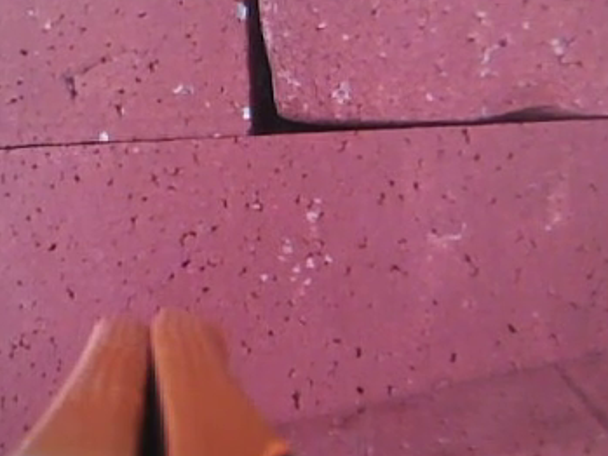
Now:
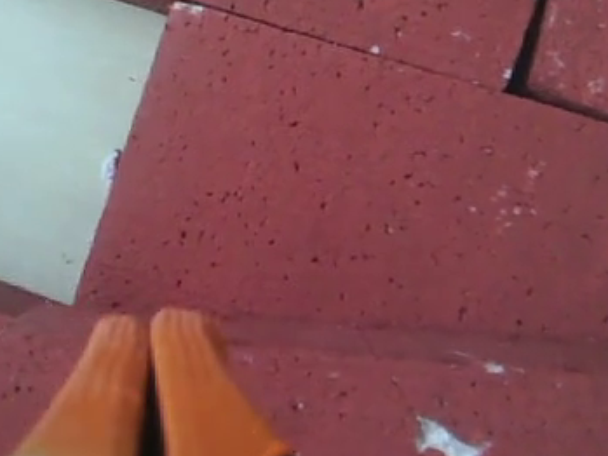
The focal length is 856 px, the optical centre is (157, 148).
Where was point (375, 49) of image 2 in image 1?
[104, 136]
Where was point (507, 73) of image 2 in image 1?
[246, 113]
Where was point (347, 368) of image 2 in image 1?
out of view
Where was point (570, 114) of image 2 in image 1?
[327, 134]
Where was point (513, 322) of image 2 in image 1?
[352, 390]
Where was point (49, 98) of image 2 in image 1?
out of view
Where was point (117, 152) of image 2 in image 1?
out of view
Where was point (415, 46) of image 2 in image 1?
[142, 118]
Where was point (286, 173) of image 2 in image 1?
[62, 303]
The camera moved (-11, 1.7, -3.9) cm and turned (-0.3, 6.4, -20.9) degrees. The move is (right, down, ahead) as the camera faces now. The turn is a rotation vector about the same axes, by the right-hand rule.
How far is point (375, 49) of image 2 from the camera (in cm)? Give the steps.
In image 1: (104, 136)
Lens distortion: small
Corrected for the turn = (104, 136) rotated by (0.3, -6.4, 20.9) degrees = (18, 96)
Disparity in x = 18 − 375 = -357 px
Pixels from centre = 18 − 157 = -139 px
Depth = (focal length × move right − pixels from centre × move ahead) / disparity = (856 × (-11) − (-139) × (-3.9)) / (-357) = (-9416 − 542.1) / (-357) = -9958.1 / (-357) = 27.9 cm
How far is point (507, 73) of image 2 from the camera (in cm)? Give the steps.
In image 1: (246, 113)
Lens distortion: small
Corrected for the turn = (246, 113) rotated by (0.3, -6.4, 20.9) degrees = (160, 125)
Disparity in x = 160 − 507 = -347 px
Pixels from centre = 160 − 157 = 3 px
Depth = (focal length × move right − pixels from centre × move ahead) / disparity = (856 × (-11) − 3 × (-3.9)) / (-347) = (-9416 − (-11.7)) / (-347) = -9404.3 / (-347) = 27.1 cm
